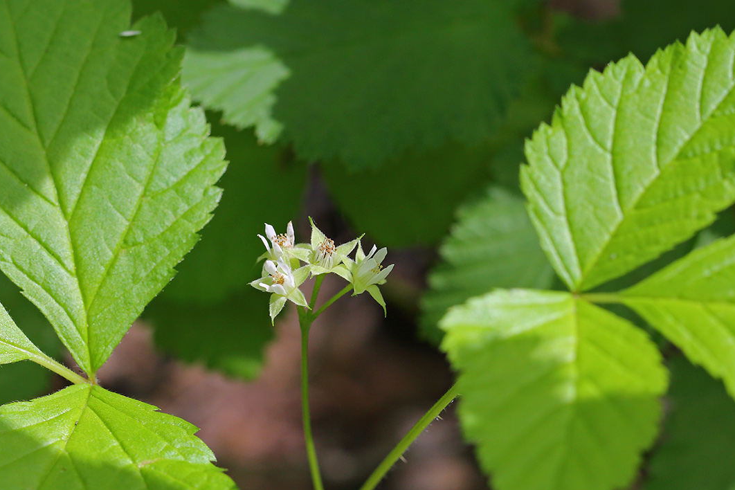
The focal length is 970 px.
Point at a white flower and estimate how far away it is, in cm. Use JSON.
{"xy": [282, 282], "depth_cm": 18.7}
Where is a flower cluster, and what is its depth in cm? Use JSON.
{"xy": [316, 264], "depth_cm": 18.8}
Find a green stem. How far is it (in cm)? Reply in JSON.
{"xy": [307, 421], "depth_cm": 18.2}
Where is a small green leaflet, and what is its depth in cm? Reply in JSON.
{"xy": [554, 403], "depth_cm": 15.9}
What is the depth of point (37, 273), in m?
0.193
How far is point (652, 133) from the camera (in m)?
0.182
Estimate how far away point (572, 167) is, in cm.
18.3
